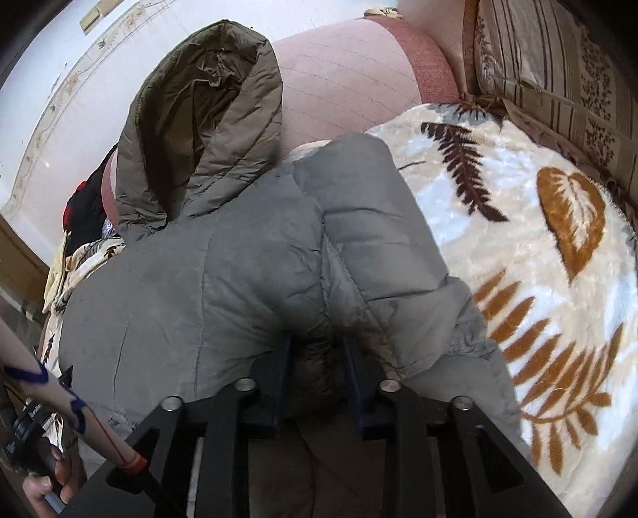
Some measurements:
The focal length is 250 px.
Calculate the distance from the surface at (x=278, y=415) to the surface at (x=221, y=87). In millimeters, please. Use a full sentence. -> The estimated distance from the surface at (x=221, y=87) to the surface at (x=278, y=415) is 357 mm.
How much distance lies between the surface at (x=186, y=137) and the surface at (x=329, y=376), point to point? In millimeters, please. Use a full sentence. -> The surface at (x=186, y=137) and the surface at (x=329, y=376) are 365 mm apart.
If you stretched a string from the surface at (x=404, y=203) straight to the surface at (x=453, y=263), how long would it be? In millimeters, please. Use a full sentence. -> The distance separating the surface at (x=404, y=203) and the surface at (x=453, y=263) is roughly 62 mm.
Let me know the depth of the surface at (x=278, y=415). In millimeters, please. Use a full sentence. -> From the viewpoint of this photo, the surface at (x=278, y=415) is 67 mm away.
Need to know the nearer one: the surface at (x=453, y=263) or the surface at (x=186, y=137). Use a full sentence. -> The nearer to the camera, of the surface at (x=453, y=263) and the surface at (x=186, y=137), is the surface at (x=453, y=263).
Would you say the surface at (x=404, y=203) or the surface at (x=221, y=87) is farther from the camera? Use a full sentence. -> Between the surface at (x=404, y=203) and the surface at (x=221, y=87), the greater distance from the camera belongs to the surface at (x=221, y=87).
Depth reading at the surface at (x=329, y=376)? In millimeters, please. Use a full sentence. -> The distance between the lens and the surface at (x=329, y=376) is 106 mm.
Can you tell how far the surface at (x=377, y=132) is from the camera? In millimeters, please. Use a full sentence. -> The surface at (x=377, y=132) has a depth from the camera of 317 mm.
